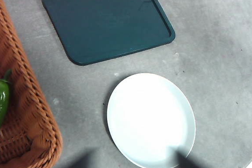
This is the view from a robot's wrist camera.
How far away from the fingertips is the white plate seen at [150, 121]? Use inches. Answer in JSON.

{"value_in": 10.4}

